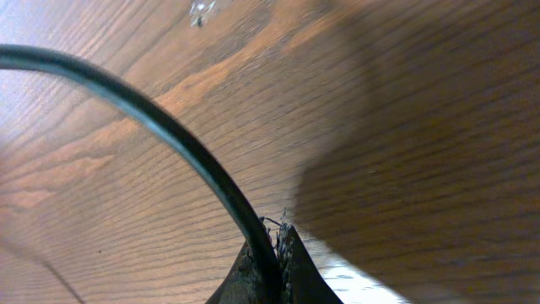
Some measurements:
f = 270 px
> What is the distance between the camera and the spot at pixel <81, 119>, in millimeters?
~209 millimeters
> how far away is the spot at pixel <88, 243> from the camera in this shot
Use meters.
~0.210 meters
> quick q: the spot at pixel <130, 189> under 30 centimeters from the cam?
Yes
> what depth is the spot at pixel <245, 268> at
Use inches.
~2.7 inches
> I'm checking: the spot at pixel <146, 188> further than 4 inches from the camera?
Yes
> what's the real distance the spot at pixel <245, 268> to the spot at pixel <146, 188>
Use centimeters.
~12.1 centimeters
